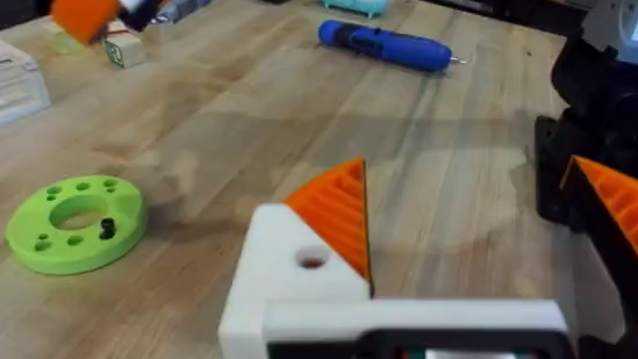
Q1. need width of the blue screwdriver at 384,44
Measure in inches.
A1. Roughly 1.8 inches.

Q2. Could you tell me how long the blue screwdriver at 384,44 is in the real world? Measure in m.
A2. Roughly 0.210 metres.

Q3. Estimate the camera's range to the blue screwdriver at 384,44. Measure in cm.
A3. Roughly 62.9 centimetres.

